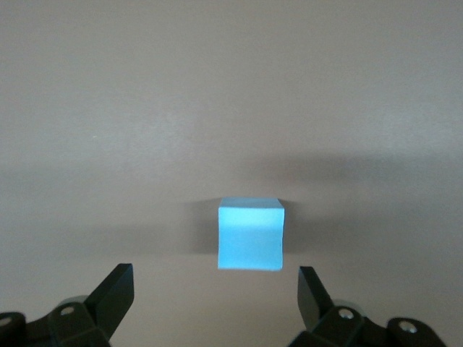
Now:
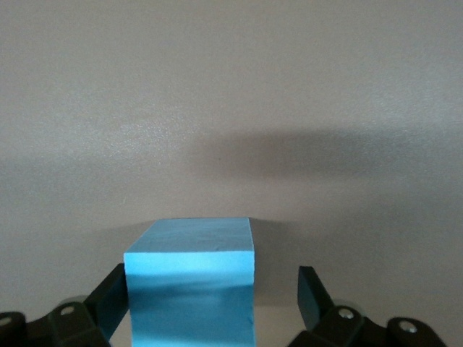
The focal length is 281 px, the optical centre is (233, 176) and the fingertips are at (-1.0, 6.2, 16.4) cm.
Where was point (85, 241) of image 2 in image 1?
[177, 208]
